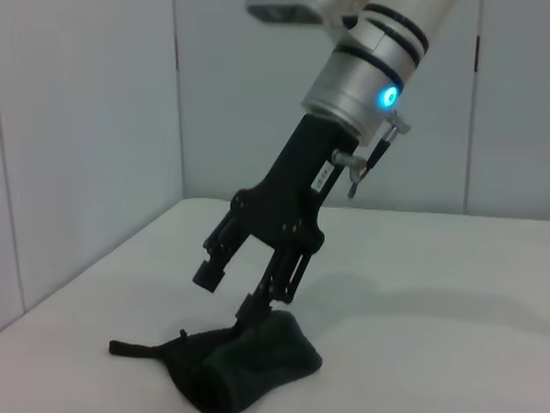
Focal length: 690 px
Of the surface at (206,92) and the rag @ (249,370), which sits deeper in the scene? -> the surface at (206,92)
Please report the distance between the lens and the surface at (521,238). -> 32.9 inches
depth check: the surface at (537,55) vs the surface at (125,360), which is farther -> the surface at (537,55)
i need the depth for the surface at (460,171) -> 35.7 inches
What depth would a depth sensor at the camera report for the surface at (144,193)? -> 34.7 inches
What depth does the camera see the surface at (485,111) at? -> 34.5 inches
